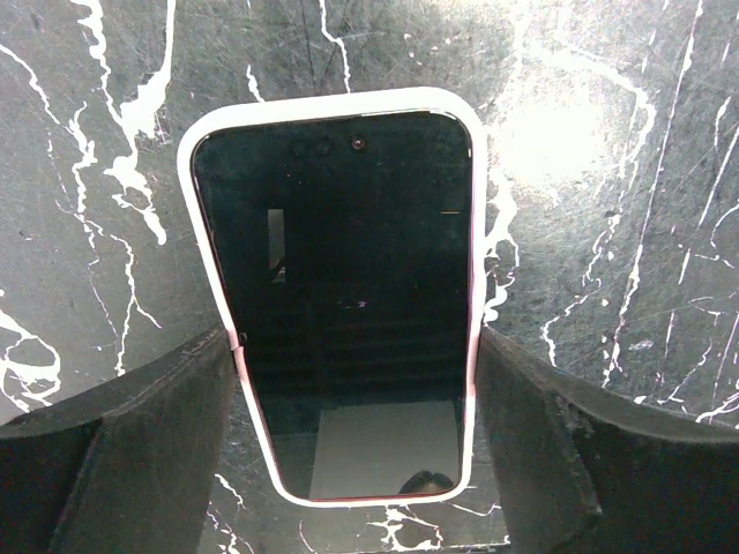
the depth at the pink-rimmed phone case near column 334, row 289? Tell me briefly.
13.3 cm.

What distance is the spot at column 218, row 156 from the camera at? Tell me briefly.
Estimated at 11.5 cm.

How far are the pink-rimmed phone case near column 334, row 289 and the spot at column 314, row 438 from each other? Tell me briefly.
Around 6.5 cm.

